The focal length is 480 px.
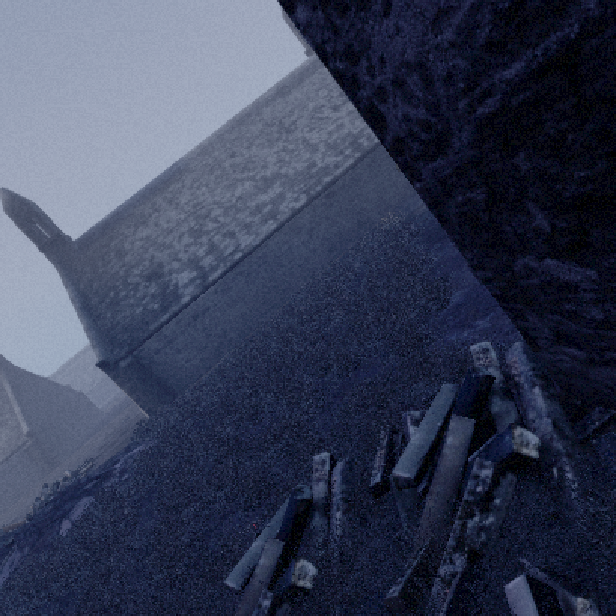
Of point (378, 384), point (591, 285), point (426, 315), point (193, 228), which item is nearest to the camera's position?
point (591, 285)

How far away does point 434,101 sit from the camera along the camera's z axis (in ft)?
8.38

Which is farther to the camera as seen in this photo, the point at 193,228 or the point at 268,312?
the point at 193,228

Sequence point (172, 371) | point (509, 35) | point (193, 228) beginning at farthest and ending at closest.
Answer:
1. point (193, 228)
2. point (172, 371)
3. point (509, 35)

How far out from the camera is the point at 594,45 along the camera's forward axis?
1633 mm

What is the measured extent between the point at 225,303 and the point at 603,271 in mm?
20349

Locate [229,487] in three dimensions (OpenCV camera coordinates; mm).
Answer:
(-1106, 2575, 6858)

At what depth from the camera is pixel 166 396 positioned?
21393 millimetres

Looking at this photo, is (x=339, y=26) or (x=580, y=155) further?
(x=339, y=26)

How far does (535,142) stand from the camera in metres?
2.15

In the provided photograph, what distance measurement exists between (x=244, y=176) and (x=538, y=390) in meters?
23.0

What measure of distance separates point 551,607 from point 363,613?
1.41 metres

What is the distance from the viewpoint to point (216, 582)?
4662 mm

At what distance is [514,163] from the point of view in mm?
2363

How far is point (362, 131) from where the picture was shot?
23.6m

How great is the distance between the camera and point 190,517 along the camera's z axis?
22.6 ft

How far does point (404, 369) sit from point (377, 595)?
2.99 metres

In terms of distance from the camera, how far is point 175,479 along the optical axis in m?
8.36

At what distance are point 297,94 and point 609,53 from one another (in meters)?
28.2

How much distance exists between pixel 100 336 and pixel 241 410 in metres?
14.4

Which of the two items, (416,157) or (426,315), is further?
(426,315)

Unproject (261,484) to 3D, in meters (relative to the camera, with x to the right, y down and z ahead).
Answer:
(-0.63, 2.45, 6.62)

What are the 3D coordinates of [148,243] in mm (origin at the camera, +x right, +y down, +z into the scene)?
(-7861, -3152, 24614)
